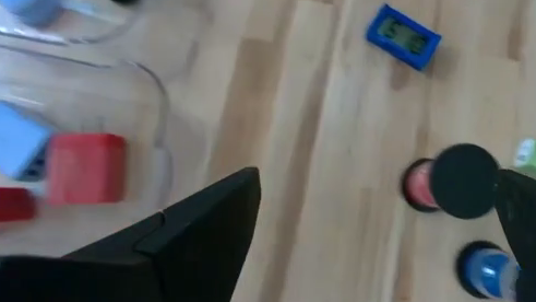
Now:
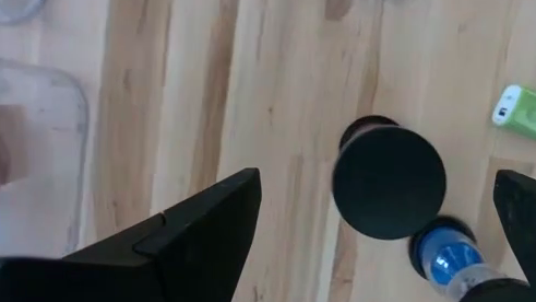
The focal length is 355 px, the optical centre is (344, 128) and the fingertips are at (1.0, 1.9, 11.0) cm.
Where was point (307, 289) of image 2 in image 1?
out of view
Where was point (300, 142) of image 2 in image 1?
[370, 177]
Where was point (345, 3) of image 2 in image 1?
[404, 80]
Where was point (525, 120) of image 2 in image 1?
out of view
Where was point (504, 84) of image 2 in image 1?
[520, 141]
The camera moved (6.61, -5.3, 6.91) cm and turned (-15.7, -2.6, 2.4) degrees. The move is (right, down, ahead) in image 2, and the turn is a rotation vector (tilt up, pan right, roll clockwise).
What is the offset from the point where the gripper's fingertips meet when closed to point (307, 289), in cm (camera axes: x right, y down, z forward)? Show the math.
Same point in image 1: out of view, so can't triangulate
Depth ≈ 24.8 cm
Right of the camera = (x - centre x) * depth / focal length = (307 - 344) * 24.8 / 355 = -2.6 cm
Down from the camera = (y - centre y) * depth / focal length = (289 - 128) * 24.8 / 355 = 11.2 cm
From the fingertips = (right, down, depth) - fingertips = (-2.6, 11.2, 24.8) - (1.0, 1.9, 11.0) = (-3.6, 9.3, 13.8) cm
Is that point where the fingertips would close? no
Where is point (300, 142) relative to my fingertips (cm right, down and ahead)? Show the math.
Same point in image 1: (370, 177)
Lens distortion: small
Without the rotation = (370, 177) rotated by (15.7, 2.6, -2.4) degrees = (386, 78)
Disparity in x = 386 - 300 = 86 px
Pixels from centre = 386 - 344 = 42 px
Depth = (focal length * move right - pixels from centre * move ahead) / disparity = (355 * 6.61 - 42 * 6.91) / 86 = (2346.55 - 290.22) / 86 = 2056.33 / 86 = 23.9 cm
Right of the camera = (x - centre x) * depth / focal length = (300 - 344) * 23.9 / 355 = -3.0 cm
Down from the camera = (y - centre y) * depth / focal length = (142 - 128) * 23.9 / 355 = 0.9 cm
From the fingertips = (right, down, depth) - fingertips = (-3.0, 0.9, 23.9) - (1.0, 1.9, 11.0) = (-4.0, -1.0, 12.9) cm
Is that point where the fingertips would close? no
